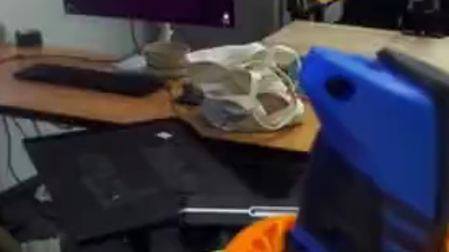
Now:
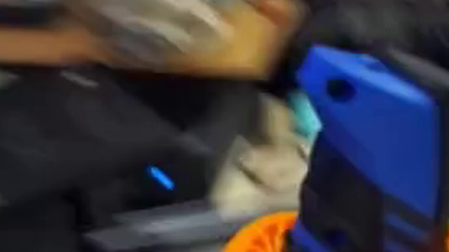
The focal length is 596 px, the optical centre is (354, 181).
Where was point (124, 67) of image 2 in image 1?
[206, 136]
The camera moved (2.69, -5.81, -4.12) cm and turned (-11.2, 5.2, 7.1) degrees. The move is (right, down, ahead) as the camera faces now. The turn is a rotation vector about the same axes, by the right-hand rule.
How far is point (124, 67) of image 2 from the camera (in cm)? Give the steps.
In image 1: (206, 136)
Lens distortion: small
Without the rotation = (206, 136) rotated by (11.2, -5.2, -7.1) degrees = (129, 36)
Shift in y = 36 − 67 = -31 px
Pixels from centre = 36 − 181 = -145 px
Depth = (focal length × move down − pixels from centre × move ahead) ÷ shift = (596 × (-5.81) − (-145) × (-4.12)) ÷ (-31) = (-3462.76 − 597.4) ÷ (-31) = -4060.16 ÷ (-31) = 131.0 cm
